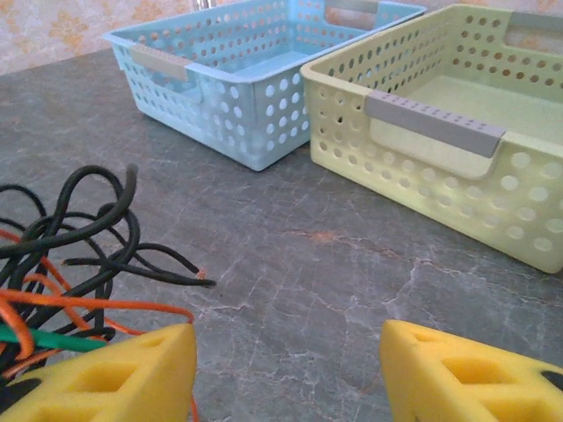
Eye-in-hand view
The pale green basket at column 456, row 134 sits toward which compass direction, east or west, if this photo was taken with the camera level and looking south?
Answer:
West
If you ran np.fliplr on the photo, which side would the pale green basket at column 456, row 134 appear on, right or left?
Answer:
Left
